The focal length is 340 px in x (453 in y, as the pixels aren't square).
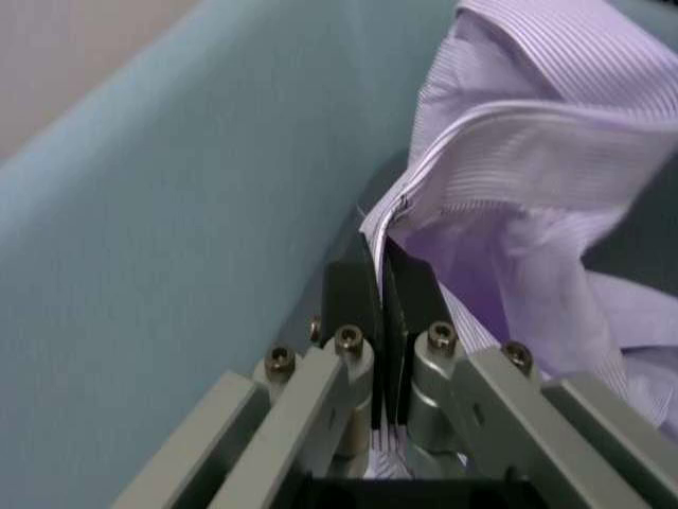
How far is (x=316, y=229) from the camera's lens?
0.660m

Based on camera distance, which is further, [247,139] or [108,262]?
[247,139]

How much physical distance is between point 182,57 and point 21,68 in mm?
202

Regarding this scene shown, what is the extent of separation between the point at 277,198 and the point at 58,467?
382mm

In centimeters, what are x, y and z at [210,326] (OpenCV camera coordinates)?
(-19.0, 7.8, 50.6)

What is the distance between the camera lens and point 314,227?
0.654m

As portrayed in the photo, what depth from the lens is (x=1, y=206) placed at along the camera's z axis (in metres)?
0.324

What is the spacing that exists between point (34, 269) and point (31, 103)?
20.8 cm

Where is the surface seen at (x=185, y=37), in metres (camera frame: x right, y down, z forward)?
(-0.198, -0.213, 0.441)

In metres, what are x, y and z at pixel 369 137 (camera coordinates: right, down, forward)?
(0.069, -0.197, 0.759)

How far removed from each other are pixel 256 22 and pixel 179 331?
0.354m

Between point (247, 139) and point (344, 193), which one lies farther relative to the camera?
point (344, 193)

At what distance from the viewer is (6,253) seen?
0.326 metres

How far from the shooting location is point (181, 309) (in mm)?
468

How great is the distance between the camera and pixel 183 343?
0.476m

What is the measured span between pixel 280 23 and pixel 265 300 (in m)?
0.336

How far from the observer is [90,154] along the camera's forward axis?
37.1 cm

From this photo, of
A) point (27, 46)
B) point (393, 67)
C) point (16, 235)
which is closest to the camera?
point (16, 235)

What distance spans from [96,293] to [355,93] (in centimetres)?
52.7

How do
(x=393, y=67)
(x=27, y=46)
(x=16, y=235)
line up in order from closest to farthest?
(x=16, y=235) → (x=27, y=46) → (x=393, y=67)

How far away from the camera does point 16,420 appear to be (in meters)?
0.345

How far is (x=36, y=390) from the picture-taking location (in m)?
0.354

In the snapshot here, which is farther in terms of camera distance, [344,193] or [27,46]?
[344,193]
